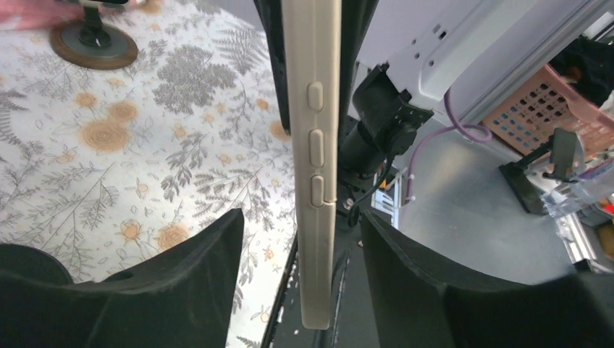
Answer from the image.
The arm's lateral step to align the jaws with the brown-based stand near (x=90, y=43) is 0.270m to the left.
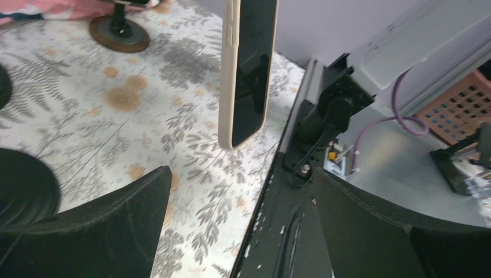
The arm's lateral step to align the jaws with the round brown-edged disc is 0.211m to the left.
